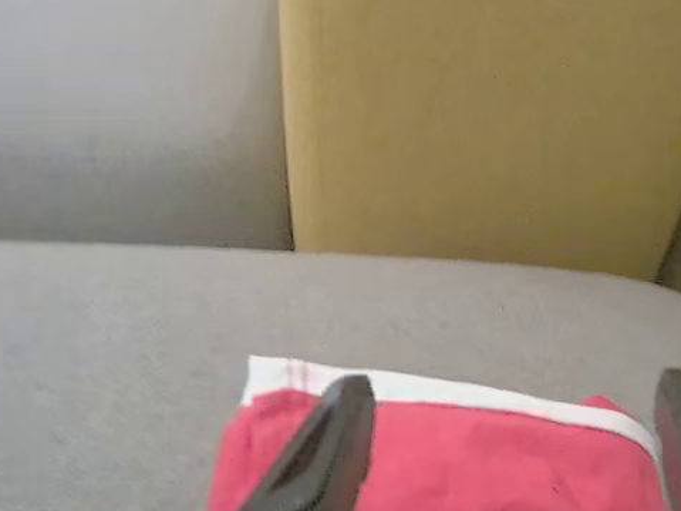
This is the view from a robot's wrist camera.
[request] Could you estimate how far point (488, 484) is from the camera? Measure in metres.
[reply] Approx. 0.216 metres
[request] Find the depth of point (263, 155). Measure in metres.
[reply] Approx. 0.632 metres
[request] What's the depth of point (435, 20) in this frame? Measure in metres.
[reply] Approx. 0.439 metres
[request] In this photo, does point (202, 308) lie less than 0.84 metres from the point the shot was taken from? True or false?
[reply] True
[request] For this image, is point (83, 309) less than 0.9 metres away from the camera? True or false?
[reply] True
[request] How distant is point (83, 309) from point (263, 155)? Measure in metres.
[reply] Approx. 0.293 metres
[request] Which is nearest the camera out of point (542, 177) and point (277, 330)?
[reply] Point (277, 330)
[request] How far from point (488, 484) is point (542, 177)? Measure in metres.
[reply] Approx. 0.324 metres
